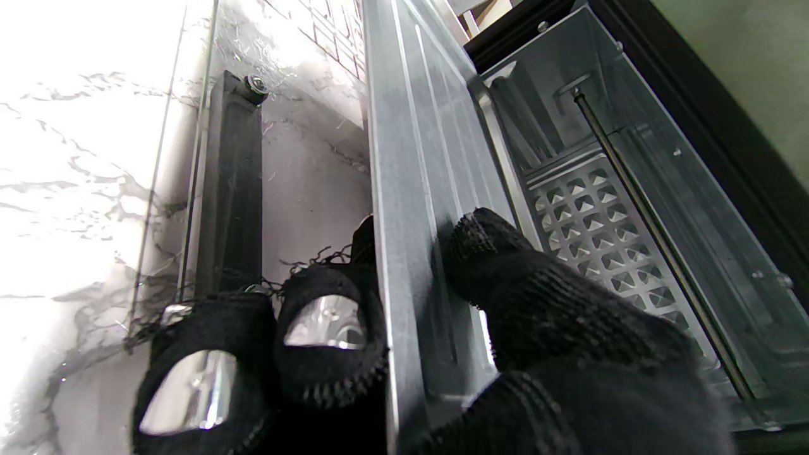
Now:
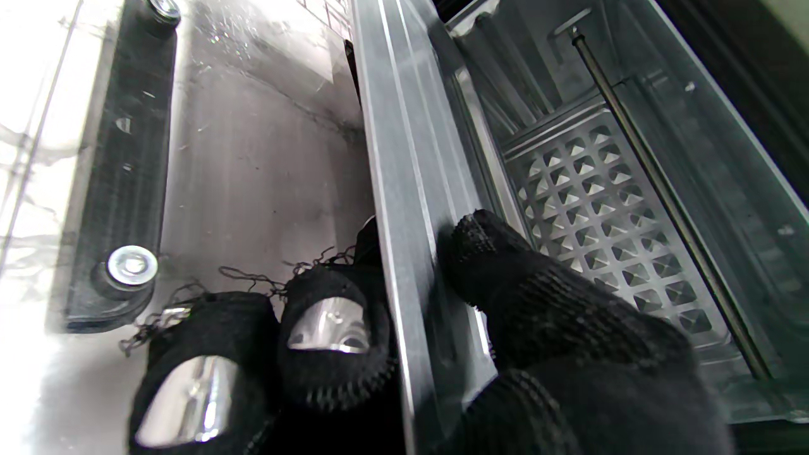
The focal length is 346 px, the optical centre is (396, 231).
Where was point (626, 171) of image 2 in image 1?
[622, 210]
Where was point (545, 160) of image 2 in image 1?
[549, 198]
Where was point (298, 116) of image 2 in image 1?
[338, 162]
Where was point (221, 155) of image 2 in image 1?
[285, 201]
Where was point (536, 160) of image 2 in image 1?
[540, 197]
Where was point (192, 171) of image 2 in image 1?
[265, 216]
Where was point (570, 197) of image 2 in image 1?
[572, 232]
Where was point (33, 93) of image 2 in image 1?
[154, 157]
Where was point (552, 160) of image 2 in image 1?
[555, 198]
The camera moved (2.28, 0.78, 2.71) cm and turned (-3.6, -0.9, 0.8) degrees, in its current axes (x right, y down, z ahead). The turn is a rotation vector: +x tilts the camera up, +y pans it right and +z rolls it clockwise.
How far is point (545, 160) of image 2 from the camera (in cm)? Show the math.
Same point in image 1: (549, 198)
Lens distortion: small
Without the rotation = (549, 198) rotated by (3.6, 0.9, -0.8) degrees = (556, 173)
Parallax in y = 173 - 160 = 13 px
Pixels from centre = 173 - 231 = -58 px
Depth = (focal length * move down - pixels from centre * move ahead) / parallax = (346 * 0.78 - (-58) * 2.71) / 13 = (269.88 - (-157.18)) / 13 = 427.06 / 13 = 32.9 cm
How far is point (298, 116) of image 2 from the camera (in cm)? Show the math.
Same point in image 1: (338, 162)
Lens distortion: small
Without the rotation = (338, 162) rotated by (3.6, 0.9, -0.8) degrees = (342, 140)
Parallax in x = 342 - 298 = 44 px
Pixels from centre = 342 - 396 = -54 px
Depth = (focal length * move right - pixels from centre * move ahead) / parallax = (346 * 2.28 - (-54) * 2.71) / 44 = (788.88 - (-146.34)) / 44 = 935.22 / 44 = 21.3 cm
